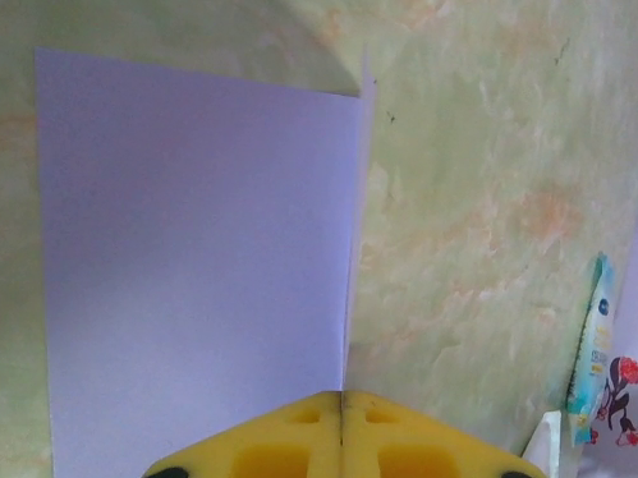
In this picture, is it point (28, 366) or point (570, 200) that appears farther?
point (570, 200)

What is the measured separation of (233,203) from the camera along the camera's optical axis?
0.443ft

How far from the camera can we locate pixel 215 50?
12.3 centimetres

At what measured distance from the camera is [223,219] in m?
0.133

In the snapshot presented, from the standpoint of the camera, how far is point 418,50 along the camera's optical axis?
18.6 centimetres

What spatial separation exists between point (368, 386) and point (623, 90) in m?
0.383

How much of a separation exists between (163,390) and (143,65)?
7.9cm

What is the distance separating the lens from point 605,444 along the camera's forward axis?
0.602 meters

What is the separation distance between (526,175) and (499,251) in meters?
0.050

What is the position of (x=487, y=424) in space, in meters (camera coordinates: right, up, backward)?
(0.107, -0.118, -0.315)

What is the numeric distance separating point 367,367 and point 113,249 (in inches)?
4.66

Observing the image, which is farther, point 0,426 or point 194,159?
point 194,159

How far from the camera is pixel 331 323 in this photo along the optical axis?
0.579 feet

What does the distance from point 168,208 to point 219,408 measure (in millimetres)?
60

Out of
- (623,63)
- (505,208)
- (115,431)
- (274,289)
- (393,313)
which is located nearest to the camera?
(115,431)

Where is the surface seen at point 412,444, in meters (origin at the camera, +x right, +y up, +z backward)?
(0.013, -0.029, -0.071)

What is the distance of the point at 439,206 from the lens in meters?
0.218

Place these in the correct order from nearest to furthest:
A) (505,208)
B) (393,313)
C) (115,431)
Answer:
1. (115,431)
2. (393,313)
3. (505,208)

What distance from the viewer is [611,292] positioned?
0.488 metres

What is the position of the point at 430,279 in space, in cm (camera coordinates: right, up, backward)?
(5.0, -1.8, -22.4)

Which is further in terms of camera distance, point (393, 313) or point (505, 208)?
point (505, 208)

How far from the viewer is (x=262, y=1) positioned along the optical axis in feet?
0.427

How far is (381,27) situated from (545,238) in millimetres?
225
